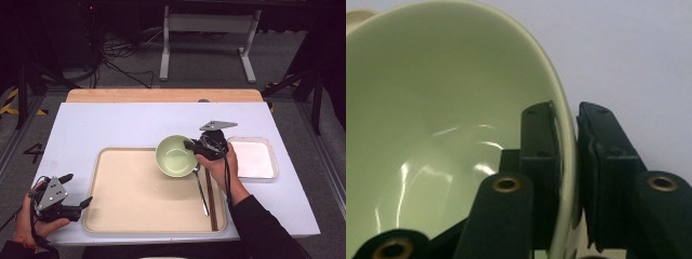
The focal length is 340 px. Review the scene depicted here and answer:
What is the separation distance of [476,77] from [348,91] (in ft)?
0.212

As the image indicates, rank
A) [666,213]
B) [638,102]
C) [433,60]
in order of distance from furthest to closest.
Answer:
1. [638,102]
2. [433,60]
3. [666,213]

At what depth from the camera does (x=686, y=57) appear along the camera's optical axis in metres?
0.213

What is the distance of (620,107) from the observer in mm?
201

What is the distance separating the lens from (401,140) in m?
0.184

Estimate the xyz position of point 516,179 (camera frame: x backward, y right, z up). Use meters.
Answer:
(-0.073, 0.000, -0.011)

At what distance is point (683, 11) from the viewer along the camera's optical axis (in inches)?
9.33

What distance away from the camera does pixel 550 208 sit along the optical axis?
0.078 m

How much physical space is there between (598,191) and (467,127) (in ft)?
0.380

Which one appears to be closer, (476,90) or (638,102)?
(476,90)

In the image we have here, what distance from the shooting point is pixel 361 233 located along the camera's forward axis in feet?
0.561

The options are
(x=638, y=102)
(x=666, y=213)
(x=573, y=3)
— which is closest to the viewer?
(x=666, y=213)

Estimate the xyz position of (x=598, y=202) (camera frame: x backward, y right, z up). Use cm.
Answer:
(-7.7, 1.8, -1.7)

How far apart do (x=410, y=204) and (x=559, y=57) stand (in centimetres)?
13.5

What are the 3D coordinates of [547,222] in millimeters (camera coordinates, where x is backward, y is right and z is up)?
(-78, 7, -21)

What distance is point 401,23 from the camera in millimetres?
158

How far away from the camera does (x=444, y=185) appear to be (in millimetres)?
176

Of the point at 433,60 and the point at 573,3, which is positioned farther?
the point at 573,3

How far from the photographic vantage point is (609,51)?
228 millimetres

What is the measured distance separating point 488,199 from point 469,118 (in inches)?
4.58

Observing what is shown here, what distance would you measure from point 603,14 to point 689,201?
8.50 inches

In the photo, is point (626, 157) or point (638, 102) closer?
point (626, 157)

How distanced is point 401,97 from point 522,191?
0.130 metres
